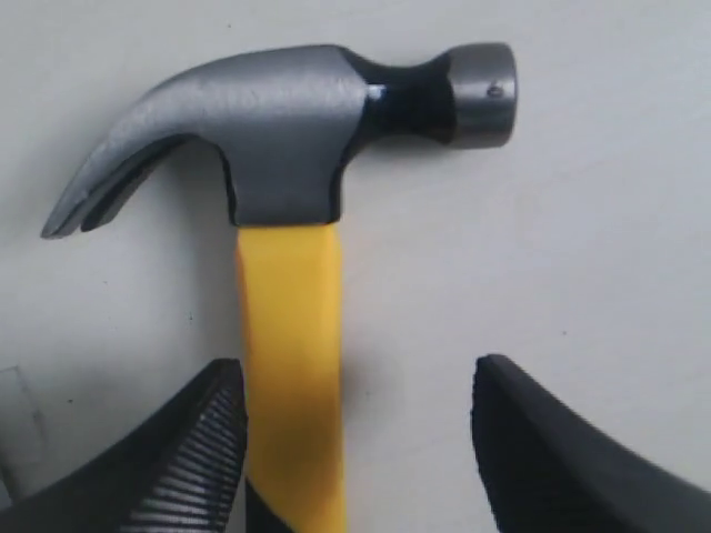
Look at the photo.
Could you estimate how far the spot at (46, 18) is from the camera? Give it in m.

0.147

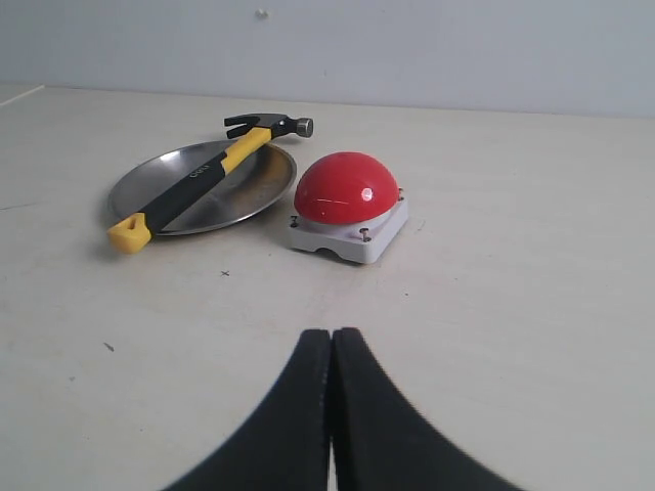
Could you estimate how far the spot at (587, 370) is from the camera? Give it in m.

0.318

